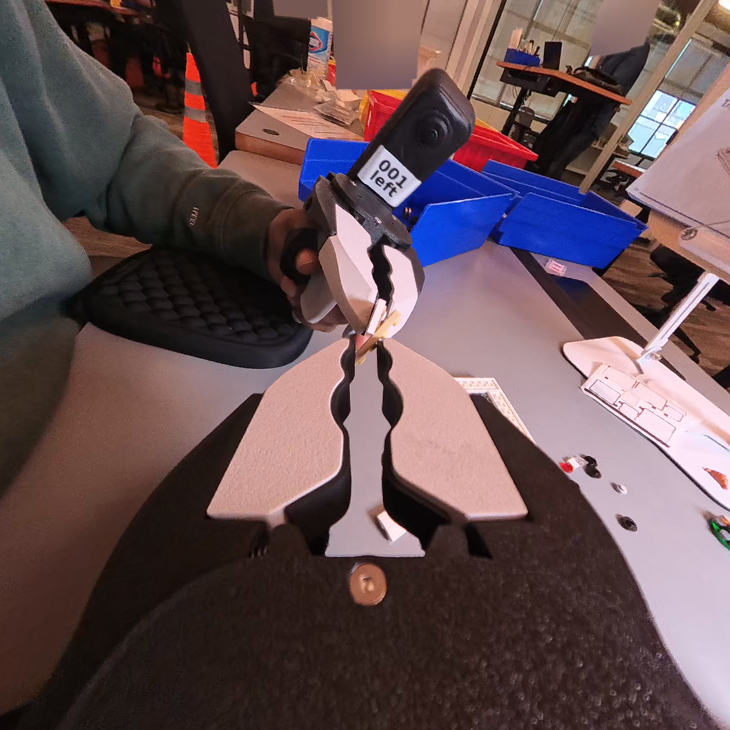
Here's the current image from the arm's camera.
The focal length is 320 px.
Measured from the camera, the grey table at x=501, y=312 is 44 cm away.
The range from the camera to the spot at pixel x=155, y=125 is 32 cm.
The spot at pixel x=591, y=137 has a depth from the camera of 274 cm.
